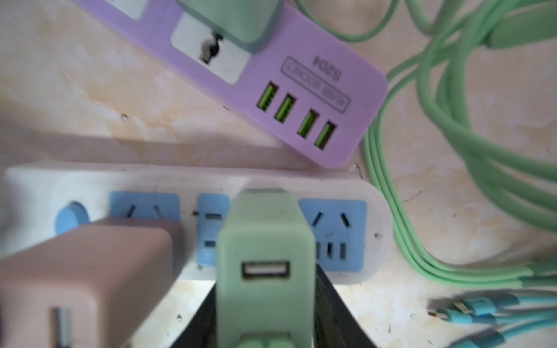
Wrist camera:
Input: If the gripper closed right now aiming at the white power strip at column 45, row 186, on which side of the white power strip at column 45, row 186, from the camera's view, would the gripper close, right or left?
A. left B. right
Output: B. right
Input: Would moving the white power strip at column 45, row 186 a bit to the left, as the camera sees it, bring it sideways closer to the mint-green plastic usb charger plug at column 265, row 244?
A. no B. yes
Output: A. no
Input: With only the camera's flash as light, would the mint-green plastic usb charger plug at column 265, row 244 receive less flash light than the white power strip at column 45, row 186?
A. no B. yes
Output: A. no
